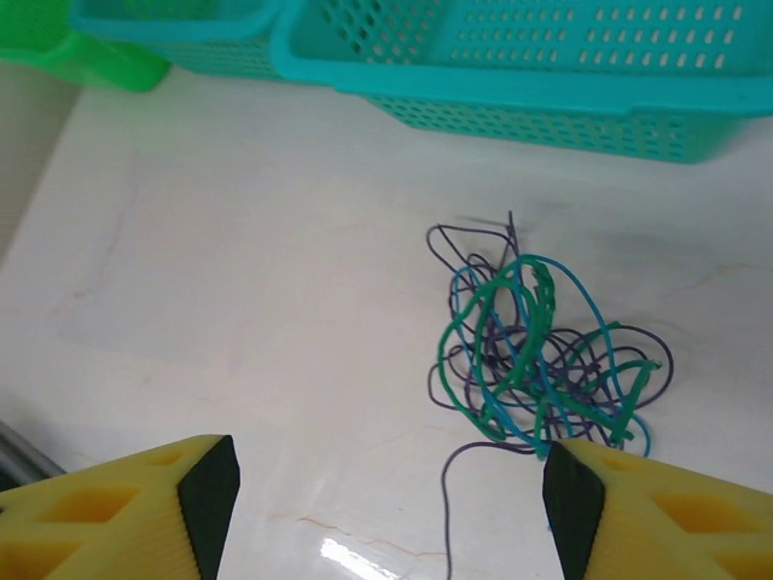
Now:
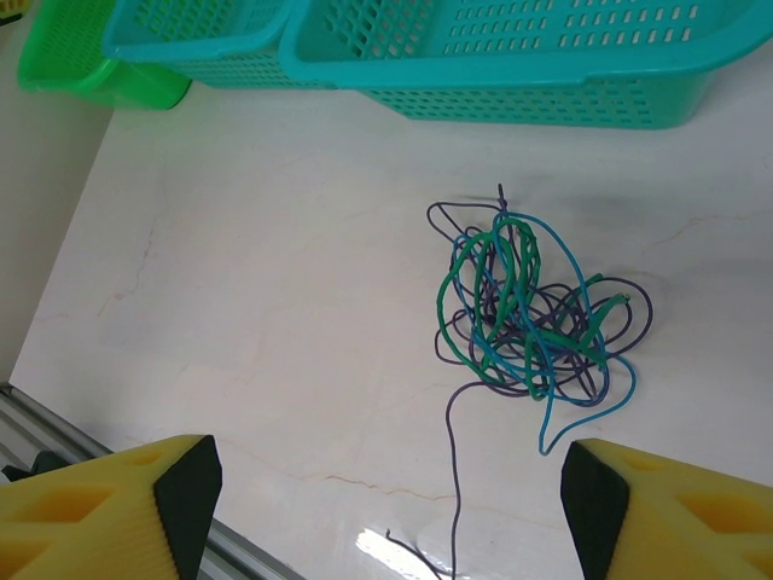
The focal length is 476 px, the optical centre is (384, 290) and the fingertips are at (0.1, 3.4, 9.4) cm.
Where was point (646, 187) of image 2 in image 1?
[670, 227]
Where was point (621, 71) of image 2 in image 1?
[672, 106]
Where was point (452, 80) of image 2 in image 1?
[467, 95]
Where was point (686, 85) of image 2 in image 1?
[729, 121]
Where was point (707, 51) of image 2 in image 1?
out of view
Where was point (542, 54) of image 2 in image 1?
[571, 75]
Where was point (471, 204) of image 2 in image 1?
[476, 230]
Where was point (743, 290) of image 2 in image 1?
out of view
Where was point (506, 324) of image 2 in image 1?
[521, 380]
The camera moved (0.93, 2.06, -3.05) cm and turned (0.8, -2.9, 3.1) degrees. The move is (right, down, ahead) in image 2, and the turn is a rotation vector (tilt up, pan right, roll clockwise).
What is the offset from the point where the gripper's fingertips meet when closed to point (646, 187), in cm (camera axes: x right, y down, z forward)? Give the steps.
Match in image 1: (670, 227)
Lens distortion: small
Corrected for the turn = (670, 227) rotated by (-0.8, 2.9, -3.1) degrees = (699, 215)
Shift in x = 699 - 646 = 53 px
Pixels from centre = 699 - 384 = 315 px
Depth = (focal length × move right - pixels from centre × move ahead) / shift = (476 × 0.93 - 315 × (-3.05)) / 53 = (442.68 - (-960.75)) / 53 = 1403.43 / 53 = 26.5 cm
Right of the camera ≈ 14.8 cm
Down from the camera ≈ -5.7 cm
From the fingertips = (right, down, depth) - fingertips = (14.8, -5.7, 26.5) - (0.1, 3.4, 9.4) = (14.7, -9.1, 17.1) cm
Would closing now pinch that exact spot? no
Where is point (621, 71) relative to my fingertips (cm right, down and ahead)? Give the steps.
Match in image 1: (672, 106)
Lens distortion: small
Corrected for the turn = (672, 106) rotated by (-0.8, 2.9, -3.1) degrees = (694, 91)
Shift in x = 694 - 621 = 73 px
Pixels from centre = 694 - 384 = 310 px
Depth = (focal length × move right - pixels from centre × move ahead) / shift = (476 × 0.93 - 310 × (-3.05)) / 73 = (442.68 - (-945.5)) / 73 = 1388.18 / 73 = 19.0 cm
Right of the camera ≈ 9.6 cm
Down from the camera ≈ -8.8 cm
From the fingertips = (right, down, depth) - fingertips = (9.6, -8.8, 19.0) - (0.1, 3.4, 9.4) = (9.5, -12.2, 9.6) cm
Would closing now pinch that exact spot? no
